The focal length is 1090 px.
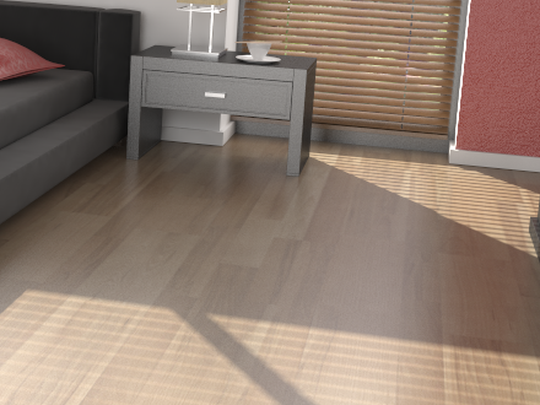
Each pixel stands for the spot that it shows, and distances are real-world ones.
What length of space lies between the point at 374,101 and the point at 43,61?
1.52 m

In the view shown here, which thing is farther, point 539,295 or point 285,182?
point 285,182

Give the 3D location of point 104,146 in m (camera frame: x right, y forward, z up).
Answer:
(-0.65, 4.23, 0.22)

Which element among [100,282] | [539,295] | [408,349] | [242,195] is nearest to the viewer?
[408,349]

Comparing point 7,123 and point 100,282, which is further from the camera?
point 7,123

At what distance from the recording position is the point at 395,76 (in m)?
4.88

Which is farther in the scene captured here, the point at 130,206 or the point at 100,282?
the point at 130,206

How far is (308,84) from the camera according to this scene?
4312 millimetres

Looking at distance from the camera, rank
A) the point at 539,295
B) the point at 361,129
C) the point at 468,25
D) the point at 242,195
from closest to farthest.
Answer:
1. the point at 539,295
2. the point at 242,195
3. the point at 468,25
4. the point at 361,129

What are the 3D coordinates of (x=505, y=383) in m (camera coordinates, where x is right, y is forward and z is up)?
(0.51, 2.51, -0.40)

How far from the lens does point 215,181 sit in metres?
4.12

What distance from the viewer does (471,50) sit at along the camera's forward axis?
462cm

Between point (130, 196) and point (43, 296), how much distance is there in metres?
1.06

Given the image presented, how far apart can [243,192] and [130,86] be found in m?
0.69

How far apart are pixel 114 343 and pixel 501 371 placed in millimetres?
883

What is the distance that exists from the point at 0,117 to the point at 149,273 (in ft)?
2.91

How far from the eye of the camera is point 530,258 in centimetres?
347

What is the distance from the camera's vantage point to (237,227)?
3.54m

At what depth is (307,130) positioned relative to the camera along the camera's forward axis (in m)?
4.46

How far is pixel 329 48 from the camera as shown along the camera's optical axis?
4.88m

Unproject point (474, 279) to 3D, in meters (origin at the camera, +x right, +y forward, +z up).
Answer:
(0.58, 3.22, -0.22)

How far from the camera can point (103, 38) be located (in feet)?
14.9

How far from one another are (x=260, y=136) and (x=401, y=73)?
0.70 m
